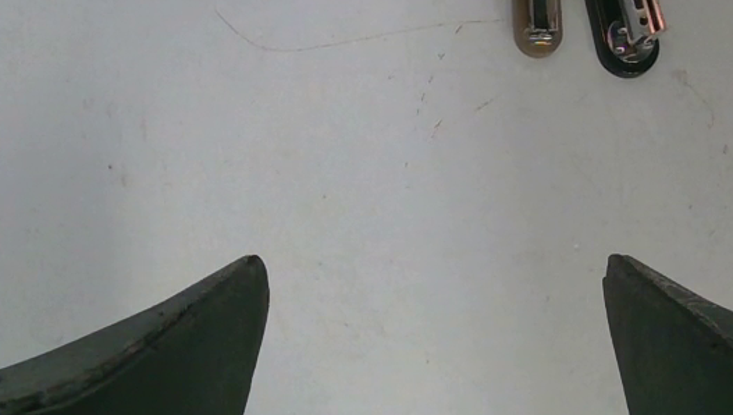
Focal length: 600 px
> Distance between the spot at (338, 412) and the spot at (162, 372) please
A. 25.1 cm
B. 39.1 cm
A.
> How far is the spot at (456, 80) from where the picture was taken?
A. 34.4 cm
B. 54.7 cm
A.
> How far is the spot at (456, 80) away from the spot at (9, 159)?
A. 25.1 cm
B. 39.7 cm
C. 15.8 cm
A.
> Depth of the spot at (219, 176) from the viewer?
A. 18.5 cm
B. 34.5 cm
B.
